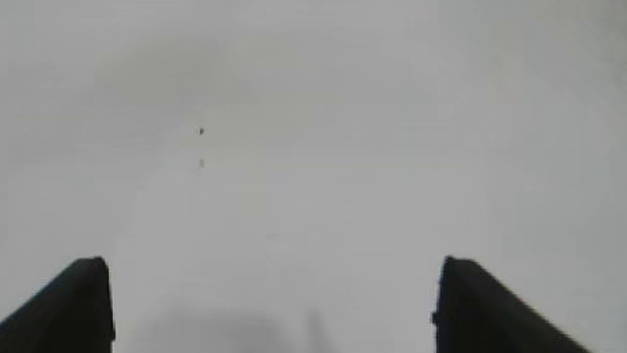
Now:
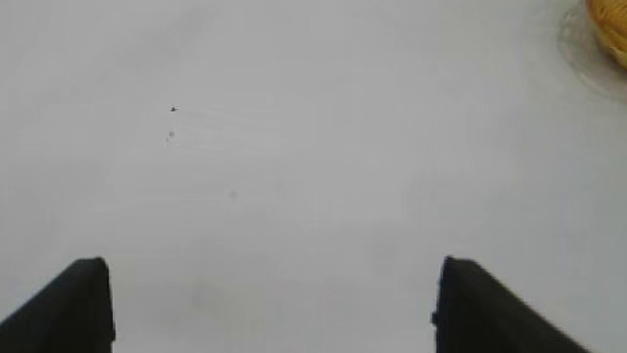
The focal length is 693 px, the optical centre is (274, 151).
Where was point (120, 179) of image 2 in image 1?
[159, 212]
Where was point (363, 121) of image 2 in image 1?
[418, 140]
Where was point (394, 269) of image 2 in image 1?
hidden
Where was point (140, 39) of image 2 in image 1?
[167, 29]
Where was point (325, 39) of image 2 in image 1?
[376, 26]
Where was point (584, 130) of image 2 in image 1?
out of view
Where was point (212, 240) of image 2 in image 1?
[258, 289]
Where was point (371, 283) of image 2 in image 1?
[424, 344]
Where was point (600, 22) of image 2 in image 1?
out of view
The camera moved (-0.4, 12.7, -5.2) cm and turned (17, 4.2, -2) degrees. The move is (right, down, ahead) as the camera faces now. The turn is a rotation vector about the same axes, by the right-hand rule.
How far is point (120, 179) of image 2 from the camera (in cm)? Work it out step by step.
Same point in image 1: (159, 212)
Lens distortion: small
Corrected for the turn = (159, 212) rotated by (-17, -4.2, 2) degrees = (89, 429)
Disparity in y = 429 - 179 = 250 px
Pixels from centre = 429 - 151 = 278 px
Depth = (focal length * move down - pixels from centre * move ahead) / disparity = (693 * 12.7 - 278 * (-5.2)) / 250 = (8801.1 - (-1445.6)) / 250 = 10246.7 / 250 = 41.0 cm
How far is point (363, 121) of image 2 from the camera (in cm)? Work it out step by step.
Same point in image 1: (418, 140)
Lens distortion: small
Corrected for the turn = (418, 140) rotated by (-17, -4.2, 2) degrees = (367, 354)
Disparity in y = 354 - 121 = 233 px
Pixels from centre = 354 - 151 = 203 px
Depth = (focal length * move down - pixels from centre * move ahead) / disparity = (693 * 12.7 - 203 * (-5.2)) / 233 = (8801.1 - (-1055.6)) / 233 = 9856.7 / 233 = 42.3 cm
